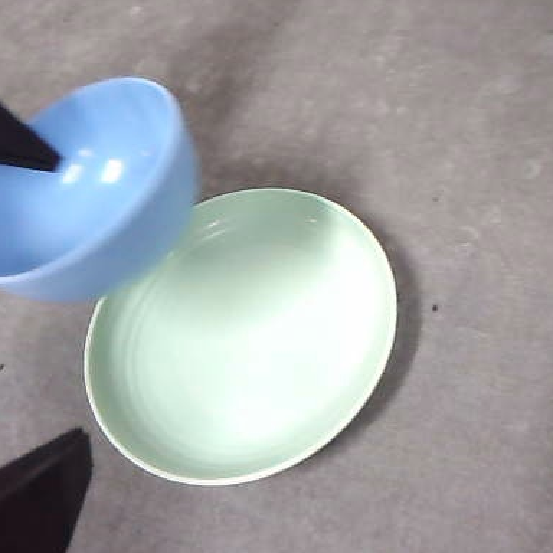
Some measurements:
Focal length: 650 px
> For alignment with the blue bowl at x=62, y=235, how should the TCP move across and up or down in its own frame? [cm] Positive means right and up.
-15.9, -3.7
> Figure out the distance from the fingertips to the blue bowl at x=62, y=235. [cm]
31.6
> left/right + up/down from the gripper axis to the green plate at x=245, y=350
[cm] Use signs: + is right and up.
-5.3, -11.0
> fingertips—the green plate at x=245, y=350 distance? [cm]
29.0
